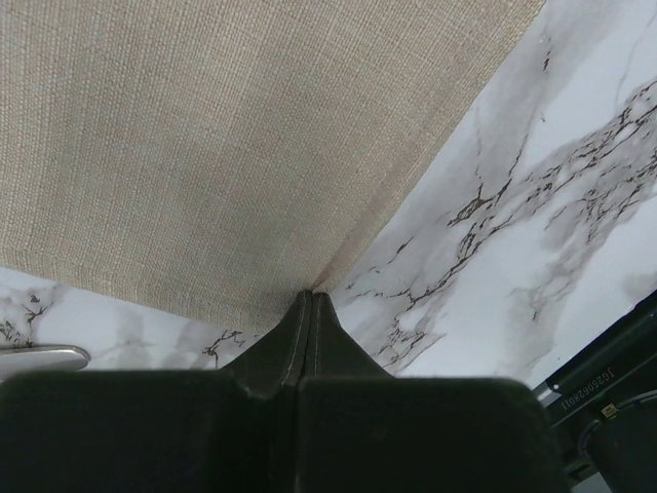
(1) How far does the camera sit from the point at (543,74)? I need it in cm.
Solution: About 11.3 cm
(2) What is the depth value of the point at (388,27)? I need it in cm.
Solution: About 10.3 cm
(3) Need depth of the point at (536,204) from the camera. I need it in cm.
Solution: About 13.9 cm
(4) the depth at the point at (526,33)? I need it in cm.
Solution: About 10.7 cm
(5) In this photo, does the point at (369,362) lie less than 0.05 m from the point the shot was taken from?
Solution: No
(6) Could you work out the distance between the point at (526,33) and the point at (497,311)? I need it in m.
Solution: About 0.106 m
